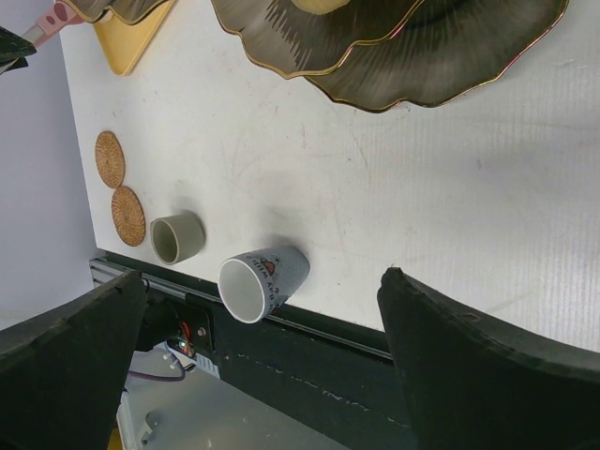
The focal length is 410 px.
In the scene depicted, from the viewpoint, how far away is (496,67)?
28.0 cm

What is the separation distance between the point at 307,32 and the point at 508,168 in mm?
183

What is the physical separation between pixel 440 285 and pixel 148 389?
2.210 feet

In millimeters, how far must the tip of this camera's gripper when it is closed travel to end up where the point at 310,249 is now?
305

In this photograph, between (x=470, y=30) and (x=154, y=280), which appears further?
(x=154, y=280)

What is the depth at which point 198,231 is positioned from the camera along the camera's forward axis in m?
0.553

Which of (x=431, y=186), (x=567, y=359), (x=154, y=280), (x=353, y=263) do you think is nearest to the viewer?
(x=567, y=359)

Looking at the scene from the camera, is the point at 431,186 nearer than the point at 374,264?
Yes

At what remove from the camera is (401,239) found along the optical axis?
384 mm

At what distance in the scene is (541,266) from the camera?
1.043ft

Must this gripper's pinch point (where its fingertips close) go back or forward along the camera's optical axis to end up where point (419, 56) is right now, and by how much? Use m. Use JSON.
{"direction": "forward", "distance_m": 0.168}

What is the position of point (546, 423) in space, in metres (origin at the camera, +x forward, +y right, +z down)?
(0.065, 0.038, 0.031)

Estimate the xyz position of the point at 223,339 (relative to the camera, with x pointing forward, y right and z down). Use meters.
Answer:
(0.593, -0.115, 0.171)

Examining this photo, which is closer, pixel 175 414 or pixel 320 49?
pixel 320 49

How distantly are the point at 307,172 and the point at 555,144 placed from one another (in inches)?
8.60

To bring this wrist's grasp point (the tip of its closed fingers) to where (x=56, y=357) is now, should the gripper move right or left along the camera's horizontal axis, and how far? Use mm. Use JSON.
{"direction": "left", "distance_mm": 37}

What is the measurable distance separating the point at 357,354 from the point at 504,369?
0.391m

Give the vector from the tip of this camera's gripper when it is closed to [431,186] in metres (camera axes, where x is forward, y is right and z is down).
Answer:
(0.207, 0.126, -0.052)

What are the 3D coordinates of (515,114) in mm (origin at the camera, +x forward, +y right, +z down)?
(307, 155, -80)

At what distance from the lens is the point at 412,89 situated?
0.315m

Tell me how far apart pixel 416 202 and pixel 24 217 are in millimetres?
738

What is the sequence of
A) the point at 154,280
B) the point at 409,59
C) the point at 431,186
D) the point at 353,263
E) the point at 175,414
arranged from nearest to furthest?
1. the point at 409,59
2. the point at 431,186
3. the point at 353,263
4. the point at 154,280
5. the point at 175,414

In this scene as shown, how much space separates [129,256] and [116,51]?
13.74 inches

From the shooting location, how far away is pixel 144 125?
600mm

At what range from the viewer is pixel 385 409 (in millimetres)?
437

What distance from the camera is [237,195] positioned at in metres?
0.506

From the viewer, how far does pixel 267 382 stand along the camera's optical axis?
550 millimetres
